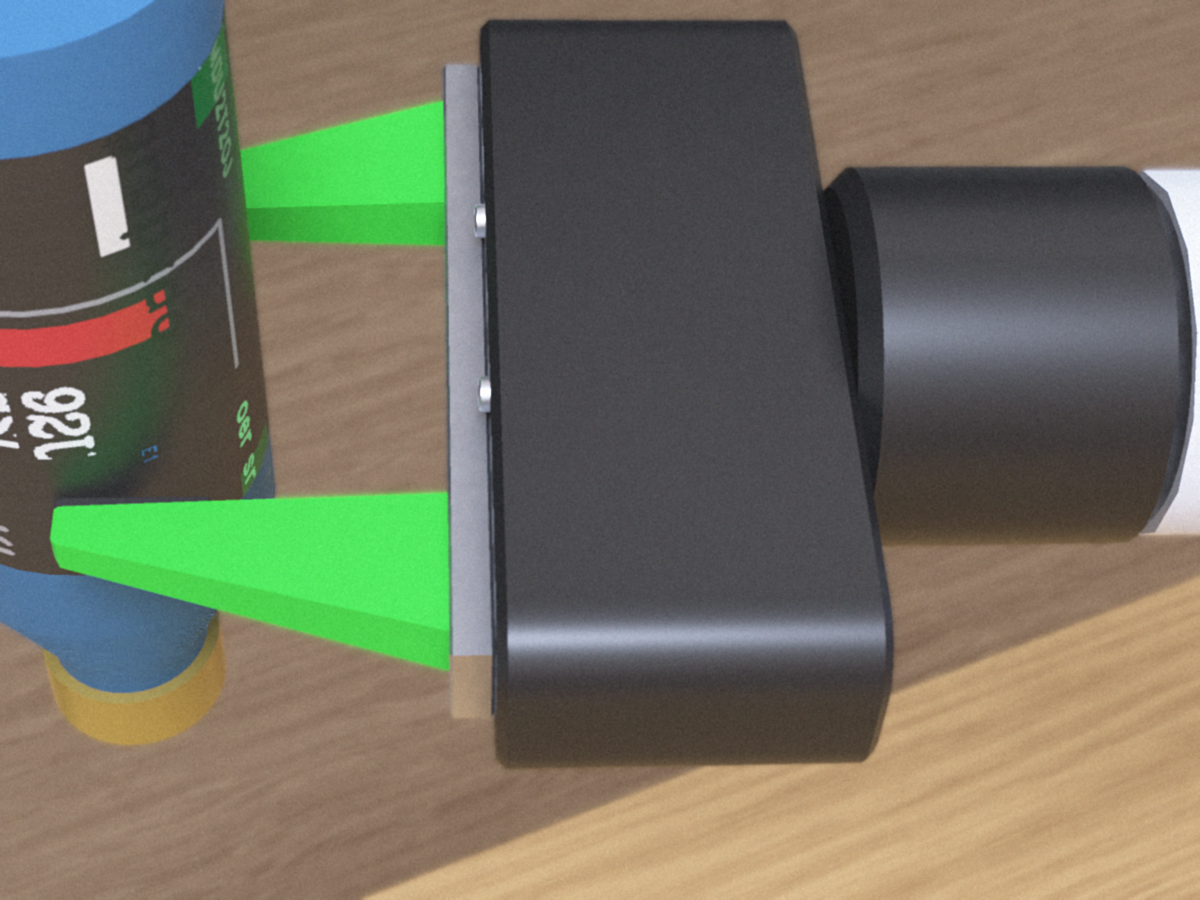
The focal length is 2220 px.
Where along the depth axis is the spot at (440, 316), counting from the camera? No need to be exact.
1.87 m.
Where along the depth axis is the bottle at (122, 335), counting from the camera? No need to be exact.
0.29 m.
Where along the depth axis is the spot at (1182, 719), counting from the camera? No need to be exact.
0.70 m.
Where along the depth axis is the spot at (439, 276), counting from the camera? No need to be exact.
1.90 m.
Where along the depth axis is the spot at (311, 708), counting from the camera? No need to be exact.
1.58 m.
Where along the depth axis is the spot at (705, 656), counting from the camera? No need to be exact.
0.28 m.
